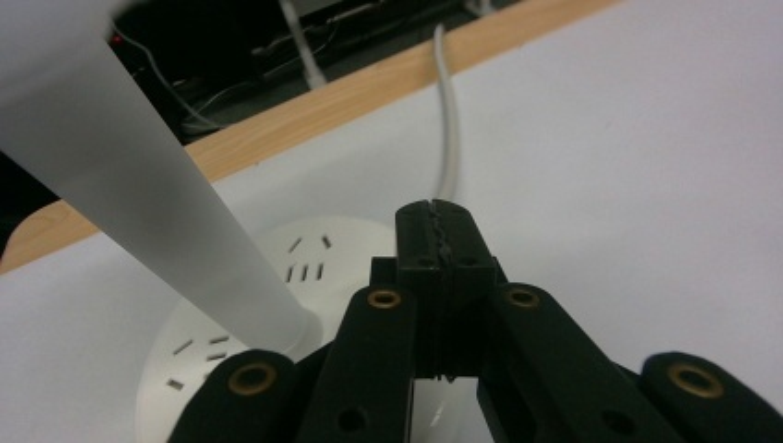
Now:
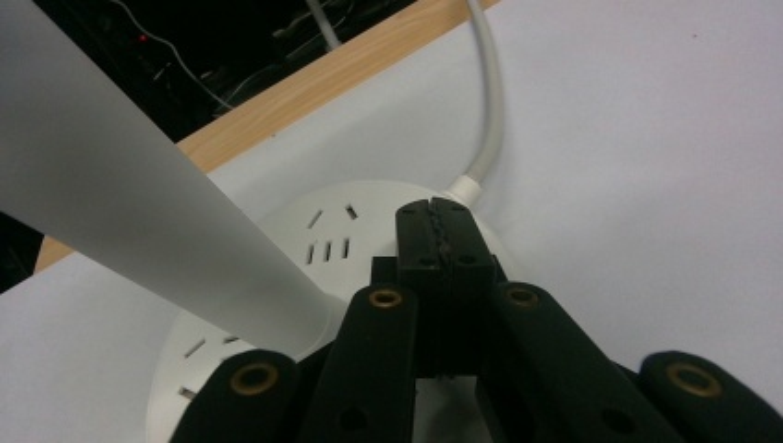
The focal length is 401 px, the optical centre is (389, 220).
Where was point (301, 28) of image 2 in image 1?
[281, 49]
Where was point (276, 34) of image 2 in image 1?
[255, 51]
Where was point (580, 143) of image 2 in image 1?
[516, 200]
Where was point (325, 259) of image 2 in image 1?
[302, 279]
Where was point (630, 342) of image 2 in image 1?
hidden
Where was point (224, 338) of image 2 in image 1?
[210, 340]
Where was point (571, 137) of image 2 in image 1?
[509, 194]
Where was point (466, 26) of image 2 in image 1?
[434, 88]
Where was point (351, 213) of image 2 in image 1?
[326, 242]
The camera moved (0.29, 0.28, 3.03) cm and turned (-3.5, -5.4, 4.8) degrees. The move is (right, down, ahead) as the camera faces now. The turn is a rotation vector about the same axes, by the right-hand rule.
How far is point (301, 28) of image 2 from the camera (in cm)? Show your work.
Match in image 1: (281, 49)
Lens distortion: small
With the camera's turn undone = (281, 49) rotated by (3.5, 5.4, -4.8) degrees = (303, 32)
Shift in y = 32 - 28 = 4 px, too small to triangulate
Depth by eye ≈ 172.1 cm
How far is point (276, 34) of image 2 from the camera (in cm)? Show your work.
Match in image 1: (255, 51)
Lens distortion: small
With the camera's turn undone = (255, 51) rotated by (3.5, 5.4, -4.8) degrees = (278, 37)
Shift in y = 37 - 34 = 3 px, too small to triangulate
Depth by eye ≈ 167.6 cm
